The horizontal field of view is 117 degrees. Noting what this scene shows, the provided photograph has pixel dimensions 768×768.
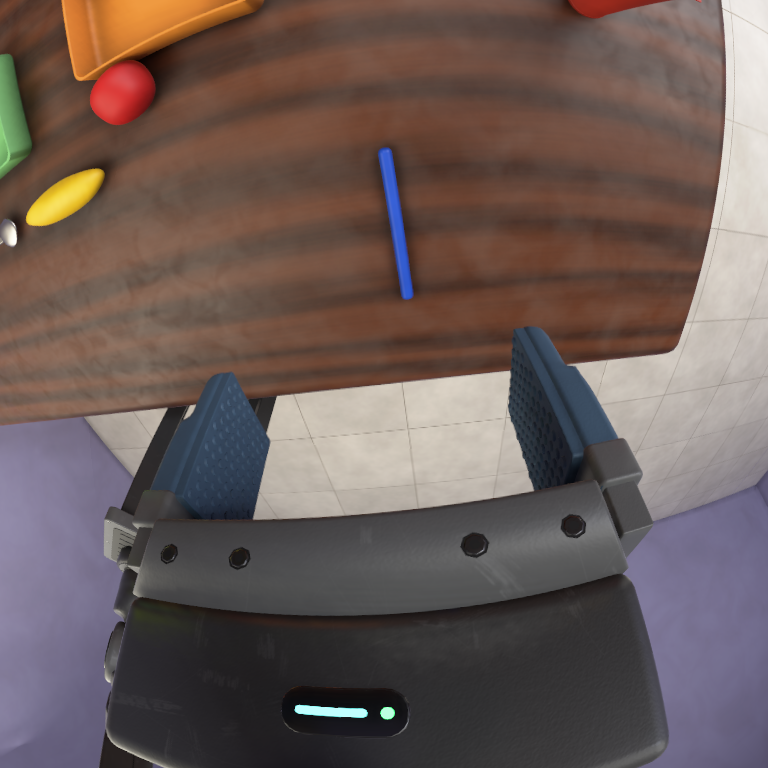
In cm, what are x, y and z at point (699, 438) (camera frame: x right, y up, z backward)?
(191.9, -33.2, -171.3)

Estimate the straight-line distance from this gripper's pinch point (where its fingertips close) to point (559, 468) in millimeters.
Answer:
68

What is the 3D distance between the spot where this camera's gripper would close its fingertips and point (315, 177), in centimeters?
20.6

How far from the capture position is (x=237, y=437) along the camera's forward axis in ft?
0.395

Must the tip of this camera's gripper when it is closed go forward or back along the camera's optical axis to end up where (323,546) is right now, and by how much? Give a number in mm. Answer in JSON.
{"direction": "back", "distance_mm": 69}

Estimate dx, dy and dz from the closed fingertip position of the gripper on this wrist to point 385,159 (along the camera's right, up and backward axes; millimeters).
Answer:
(4, 164, -106)

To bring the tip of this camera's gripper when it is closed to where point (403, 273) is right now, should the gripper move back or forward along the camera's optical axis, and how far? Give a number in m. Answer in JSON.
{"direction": "forward", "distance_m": 0.168}

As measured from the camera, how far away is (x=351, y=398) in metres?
1.452

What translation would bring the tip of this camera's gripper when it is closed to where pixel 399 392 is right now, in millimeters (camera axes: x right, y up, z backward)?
(62, -30, -1302)

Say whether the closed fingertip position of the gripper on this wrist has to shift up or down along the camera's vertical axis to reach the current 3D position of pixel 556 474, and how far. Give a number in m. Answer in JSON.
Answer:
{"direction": "down", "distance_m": 0.020}

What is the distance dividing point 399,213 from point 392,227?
0.013 m

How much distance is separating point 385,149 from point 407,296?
124 millimetres

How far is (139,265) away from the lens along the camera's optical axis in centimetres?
29.1

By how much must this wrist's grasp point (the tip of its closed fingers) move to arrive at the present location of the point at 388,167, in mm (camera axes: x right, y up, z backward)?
(6, 159, -110)

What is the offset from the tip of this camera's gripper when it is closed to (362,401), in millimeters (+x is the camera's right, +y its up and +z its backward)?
(-81, -65, -1331)

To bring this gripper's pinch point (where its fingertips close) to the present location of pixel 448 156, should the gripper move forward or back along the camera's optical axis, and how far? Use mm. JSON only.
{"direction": "forward", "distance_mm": 112}

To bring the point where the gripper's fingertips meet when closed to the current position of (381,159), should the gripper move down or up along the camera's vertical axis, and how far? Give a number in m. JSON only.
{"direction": "up", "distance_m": 0.164}

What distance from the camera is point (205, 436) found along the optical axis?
0.101 m

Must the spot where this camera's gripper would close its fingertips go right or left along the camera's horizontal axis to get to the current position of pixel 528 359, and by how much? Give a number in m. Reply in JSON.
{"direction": "right", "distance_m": 0.044}
